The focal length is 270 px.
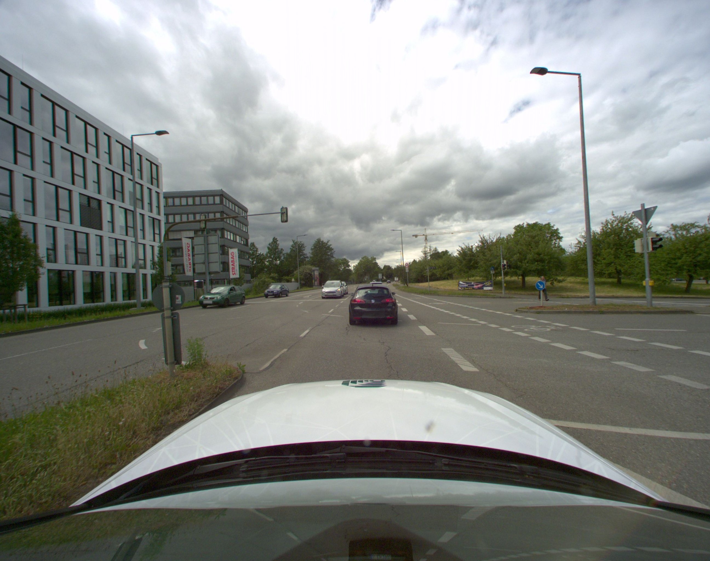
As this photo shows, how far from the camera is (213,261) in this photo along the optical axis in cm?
2251

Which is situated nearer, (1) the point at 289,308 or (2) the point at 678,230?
(1) the point at 289,308

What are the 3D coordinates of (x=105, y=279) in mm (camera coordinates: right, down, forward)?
(-25147, 20, 26240)

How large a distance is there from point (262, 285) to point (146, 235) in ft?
58.9

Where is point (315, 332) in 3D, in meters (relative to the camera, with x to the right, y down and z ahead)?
(-1.36, 1.65, 8.24)

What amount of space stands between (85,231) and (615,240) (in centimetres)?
5295

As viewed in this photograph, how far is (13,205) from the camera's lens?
1956cm

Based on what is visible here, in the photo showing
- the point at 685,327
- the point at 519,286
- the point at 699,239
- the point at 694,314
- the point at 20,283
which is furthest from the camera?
the point at 519,286

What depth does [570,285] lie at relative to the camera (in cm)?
3021

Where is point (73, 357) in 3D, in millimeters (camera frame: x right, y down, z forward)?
(-6589, 1780, 6106)

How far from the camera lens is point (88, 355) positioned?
20.7 ft

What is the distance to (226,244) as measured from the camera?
5379 cm

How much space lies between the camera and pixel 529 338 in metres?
6.75

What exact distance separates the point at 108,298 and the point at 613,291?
4818 centimetres

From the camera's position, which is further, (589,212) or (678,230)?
(678,230)

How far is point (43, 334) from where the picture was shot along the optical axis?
9316 millimetres

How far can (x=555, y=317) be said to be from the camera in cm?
1015

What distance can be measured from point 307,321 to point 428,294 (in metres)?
19.0

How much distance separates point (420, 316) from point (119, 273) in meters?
32.3

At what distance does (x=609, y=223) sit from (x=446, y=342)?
33942mm

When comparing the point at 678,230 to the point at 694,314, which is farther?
the point at 678,230

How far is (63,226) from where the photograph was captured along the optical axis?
2260 cm

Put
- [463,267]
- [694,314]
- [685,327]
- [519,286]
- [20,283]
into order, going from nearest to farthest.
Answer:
1. [685,327]
2. [694,314]
3. [20,283]
4. [519,286]
5. [463,267]
